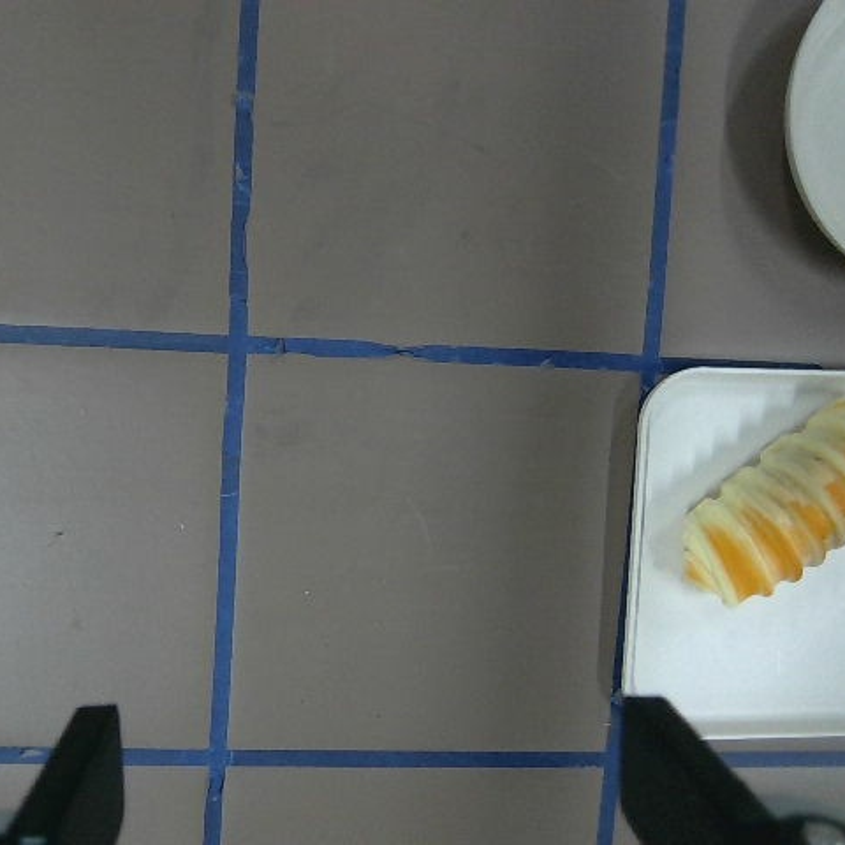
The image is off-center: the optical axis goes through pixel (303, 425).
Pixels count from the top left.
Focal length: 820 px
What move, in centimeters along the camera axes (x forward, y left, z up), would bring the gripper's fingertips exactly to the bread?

(27.6, -24.5, 1.2)

